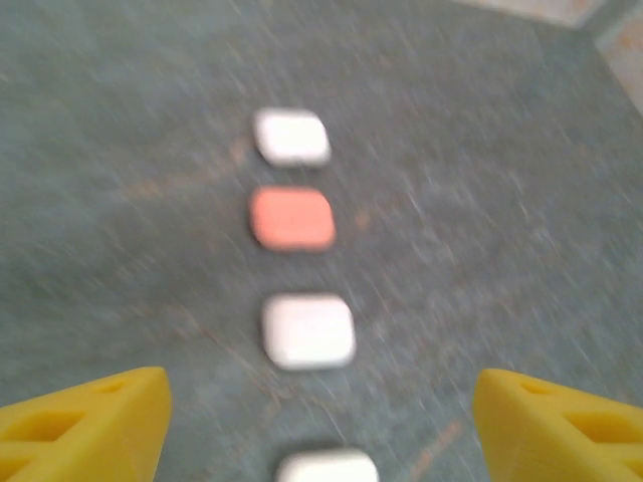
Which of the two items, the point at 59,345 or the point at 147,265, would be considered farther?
the point at 147,265

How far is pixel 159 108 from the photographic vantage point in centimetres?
30.1

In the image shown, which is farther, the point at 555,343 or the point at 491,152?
the point at 491,152

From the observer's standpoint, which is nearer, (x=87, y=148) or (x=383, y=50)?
(x=87, y=148)

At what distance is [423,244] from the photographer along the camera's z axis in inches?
13.31

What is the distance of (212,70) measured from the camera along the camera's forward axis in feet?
1.105

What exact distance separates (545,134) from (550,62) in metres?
0.169

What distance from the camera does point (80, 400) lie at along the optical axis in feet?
0.245

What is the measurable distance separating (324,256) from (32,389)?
19.2 cm

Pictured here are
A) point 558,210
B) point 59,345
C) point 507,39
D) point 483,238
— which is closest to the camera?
point 59,345

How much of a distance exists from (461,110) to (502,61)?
15.3 centimetres

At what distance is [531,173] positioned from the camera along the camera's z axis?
1.445 feet

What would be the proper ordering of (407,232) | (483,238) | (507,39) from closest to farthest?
(407,232) → (483,238) → (507,39)

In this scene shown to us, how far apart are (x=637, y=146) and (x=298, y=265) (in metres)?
0.569

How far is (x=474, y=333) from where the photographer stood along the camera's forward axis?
1.042ft

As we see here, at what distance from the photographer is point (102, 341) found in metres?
0.223

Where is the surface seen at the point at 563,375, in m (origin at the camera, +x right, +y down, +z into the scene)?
(0.209, 0.113, 0.332)

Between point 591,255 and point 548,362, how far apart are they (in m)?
0.154

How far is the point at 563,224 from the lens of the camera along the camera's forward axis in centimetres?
42.1

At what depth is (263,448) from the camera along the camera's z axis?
229mm

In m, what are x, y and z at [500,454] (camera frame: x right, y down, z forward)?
(0.038, 0.044, 0.081)

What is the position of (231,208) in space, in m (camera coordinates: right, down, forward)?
(-0.062, -0.024, 0.288)

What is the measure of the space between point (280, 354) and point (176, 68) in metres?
0.246
